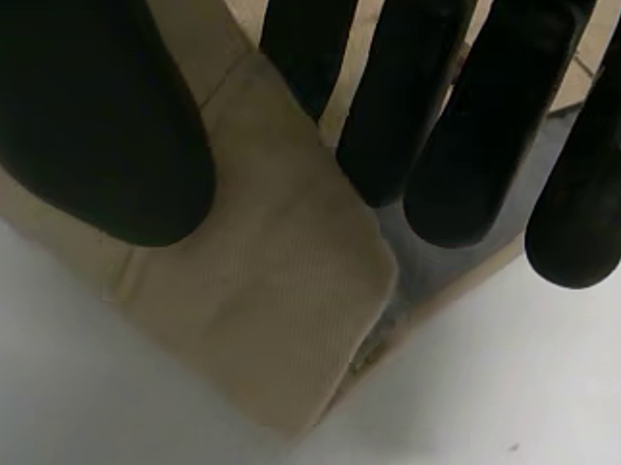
Q: distance between the point at [569, 452] and the point at [554, 446] in centimetres? Answer: 0.5 cm
Quick one: depth of the point at [606, 317] in centimetres? Answer: 21.9 cm
Work out how far the point at [112, 446] is from the camera's viewpoint. Use centimetres. Answer: 12.2 cm
For this image, determine the depth of the point at [596, 392]. Use centimetres. Answer: 19.5 cm
What's the z-distance of the point at [525, 411] from the camera in centimetres? Answer: 17.6 cm
how about the point at [569, 452], is it farther than 7.1 cm from the camera
Answer yes or no. Answer: yes
